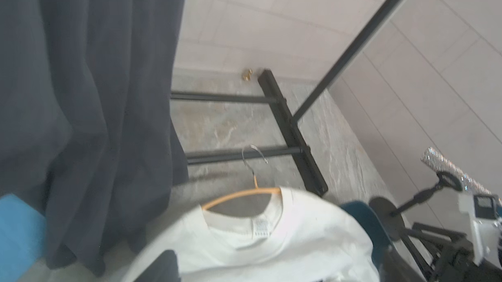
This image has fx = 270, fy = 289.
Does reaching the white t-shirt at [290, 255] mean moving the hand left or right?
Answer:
right
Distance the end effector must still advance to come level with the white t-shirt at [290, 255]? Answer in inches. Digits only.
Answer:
7.9
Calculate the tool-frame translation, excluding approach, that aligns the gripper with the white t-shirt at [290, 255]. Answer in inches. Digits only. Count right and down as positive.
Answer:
[0.5, 11.0]
